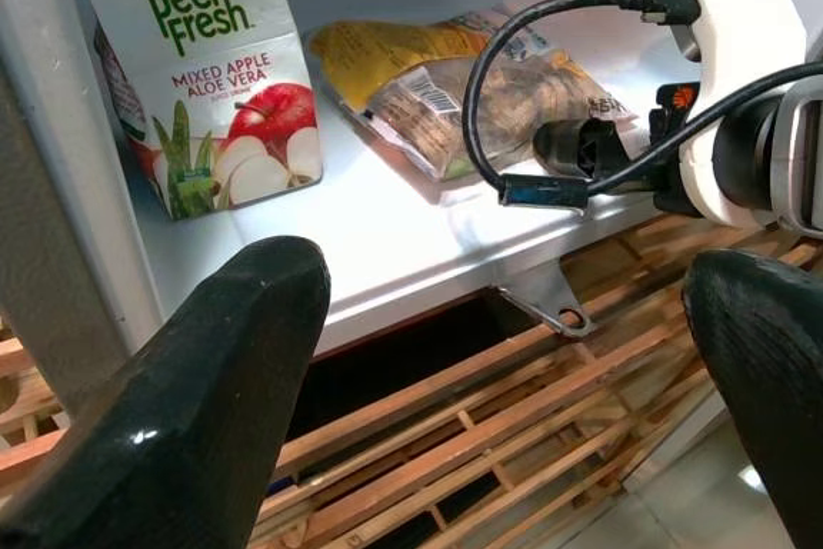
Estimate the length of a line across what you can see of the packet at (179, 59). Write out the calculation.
Actual size ~ 7.1 cm
Endpoints: (106, 80), (294, 27)
Apparent size = sqrt((294 - 106)**2 + (80 - 27)**2) = 195 px
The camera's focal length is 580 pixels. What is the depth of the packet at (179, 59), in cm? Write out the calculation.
Depth = focal length * actual size / apparent size = 580 * 7.1 / 195 = 21.1 cm
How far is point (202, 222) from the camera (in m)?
0.241
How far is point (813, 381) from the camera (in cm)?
6.7
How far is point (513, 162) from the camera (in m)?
0.314
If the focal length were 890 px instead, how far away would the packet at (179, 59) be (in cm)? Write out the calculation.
Depth = focal length * actual size / apparent size = 890 * 7.1 / 195 = 32.4 cm
